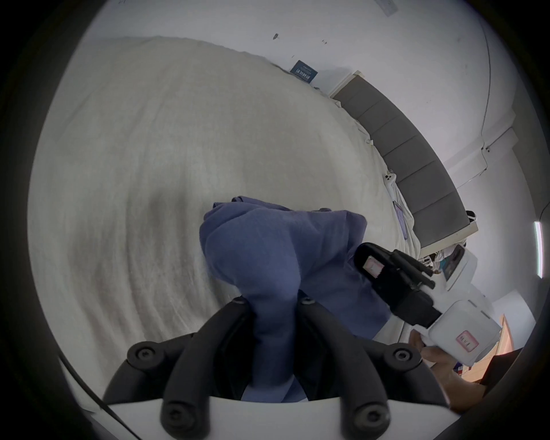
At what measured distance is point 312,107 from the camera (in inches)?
18.02

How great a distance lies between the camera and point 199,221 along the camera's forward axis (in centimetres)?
13.7

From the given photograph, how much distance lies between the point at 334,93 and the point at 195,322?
1361 millimetres

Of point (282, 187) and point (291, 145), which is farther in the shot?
point (291, 145)

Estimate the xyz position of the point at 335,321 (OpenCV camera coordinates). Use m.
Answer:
(0.030, 0.050, 0.067)

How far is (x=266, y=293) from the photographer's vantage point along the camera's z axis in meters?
0.09

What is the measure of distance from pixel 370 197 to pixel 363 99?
78.3 centimetres

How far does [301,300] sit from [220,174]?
0.485ft

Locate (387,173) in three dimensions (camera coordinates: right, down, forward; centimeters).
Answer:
(52.4, -22.0, 62.1)

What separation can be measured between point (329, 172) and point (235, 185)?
0.724 feet

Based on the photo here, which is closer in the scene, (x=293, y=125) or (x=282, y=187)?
(x=282, y=187)

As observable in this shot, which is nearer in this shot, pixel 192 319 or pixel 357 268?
pixel 192 319

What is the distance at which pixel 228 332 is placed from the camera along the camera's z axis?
0.200 ft

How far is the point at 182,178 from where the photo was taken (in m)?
0.14

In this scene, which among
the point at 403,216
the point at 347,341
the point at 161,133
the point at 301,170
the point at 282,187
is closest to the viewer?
the point at 347,341

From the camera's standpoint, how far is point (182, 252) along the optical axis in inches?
4.63

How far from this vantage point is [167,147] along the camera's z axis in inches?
5.48

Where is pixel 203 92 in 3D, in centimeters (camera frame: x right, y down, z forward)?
(-12.3, -21.9, 20.3)

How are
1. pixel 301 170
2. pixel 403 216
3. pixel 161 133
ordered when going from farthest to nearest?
pixel 403 216 > pixel 301 170 > pixel 161 133

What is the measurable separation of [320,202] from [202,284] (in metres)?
0.21

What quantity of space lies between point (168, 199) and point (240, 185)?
8.0cm

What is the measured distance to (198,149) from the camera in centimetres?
16.2

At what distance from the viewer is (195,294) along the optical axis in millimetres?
111
